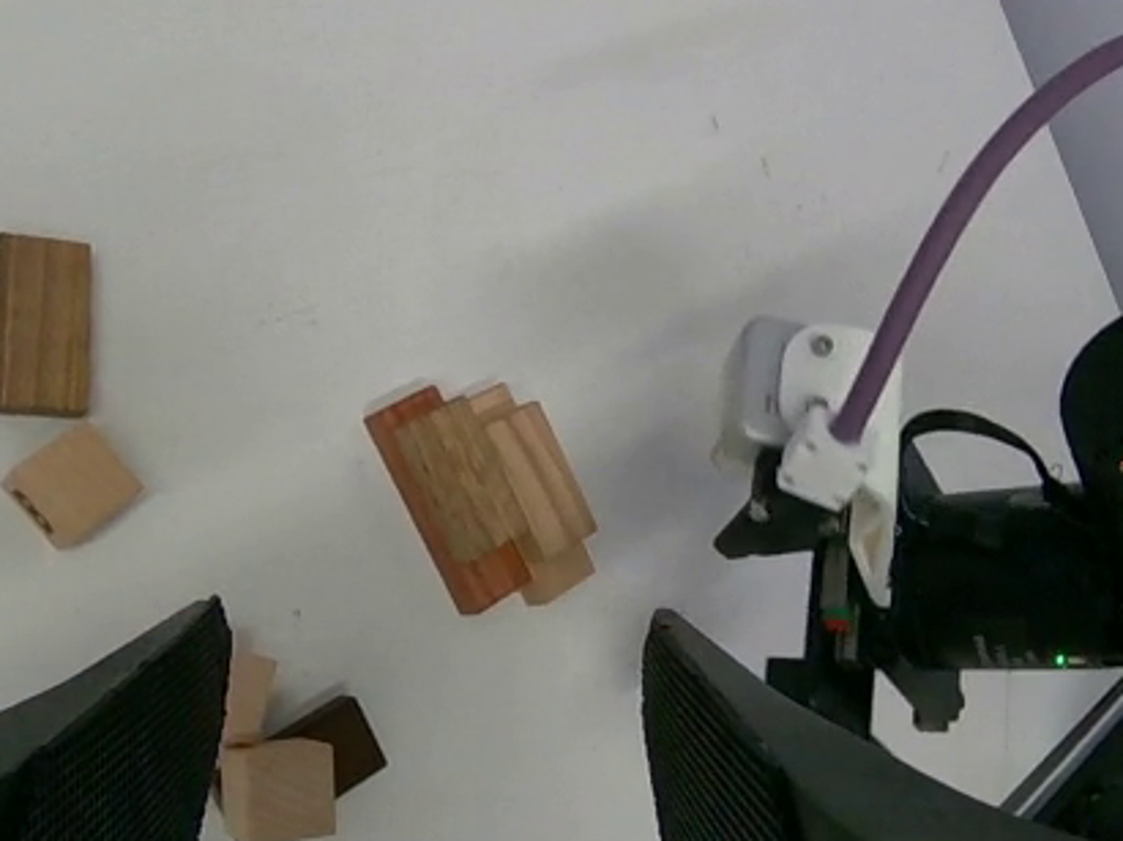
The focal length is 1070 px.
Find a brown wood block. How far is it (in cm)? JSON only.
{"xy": [42, 350], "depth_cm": 35.6}
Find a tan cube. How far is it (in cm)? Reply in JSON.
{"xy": [72, 487], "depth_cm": 34.2}
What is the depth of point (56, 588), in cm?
36.1
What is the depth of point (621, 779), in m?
0.464
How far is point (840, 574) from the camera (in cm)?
31.1
